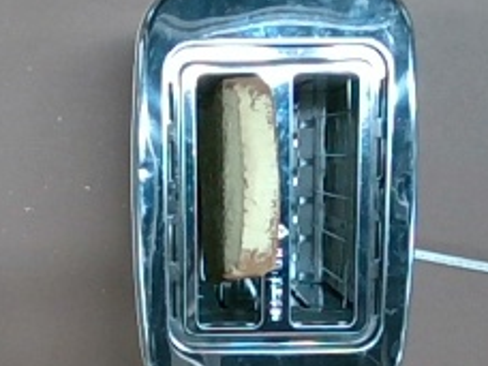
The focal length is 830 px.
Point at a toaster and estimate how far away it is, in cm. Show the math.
Location: (279, 195)
Edge pixels: (133, 202), (414, 202)
Span in the image = 414 - 133 = 281 px
True span ~ 15.3 cm
Depth = focal length * true span / span in the image = 830 * 15.3 / 281 = 45.2 cm
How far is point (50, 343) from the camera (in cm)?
65.1
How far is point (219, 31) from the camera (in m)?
0.433
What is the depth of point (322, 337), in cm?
46.3
